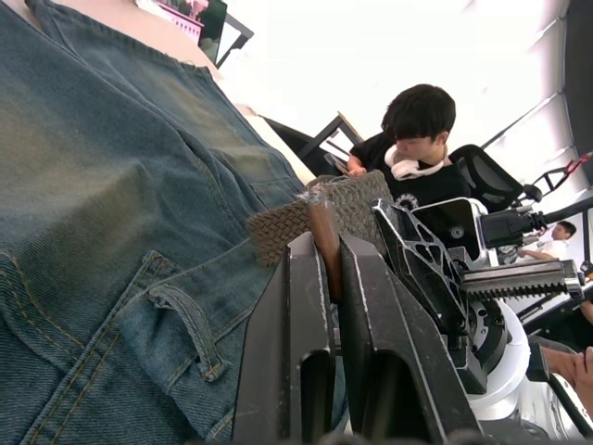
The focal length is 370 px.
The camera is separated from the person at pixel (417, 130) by 990mm.
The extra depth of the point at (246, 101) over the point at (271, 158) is 159mm.
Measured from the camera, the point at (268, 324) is 66mm away.
